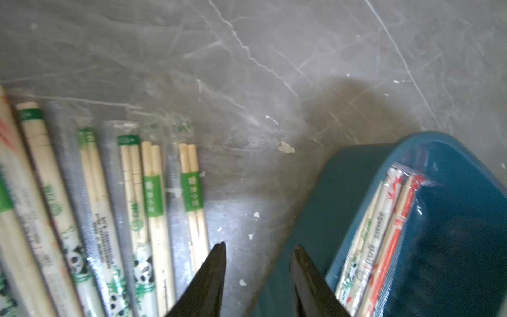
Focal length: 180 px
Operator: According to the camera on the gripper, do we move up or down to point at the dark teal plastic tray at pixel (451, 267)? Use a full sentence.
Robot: Going by the hand-eye camera, the hand must shift toward the dark teal plastic tray down.
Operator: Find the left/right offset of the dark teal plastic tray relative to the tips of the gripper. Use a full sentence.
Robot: Centering the tool tip on the dark teal plastic tray calls for a sideways translation of 175 mm right.
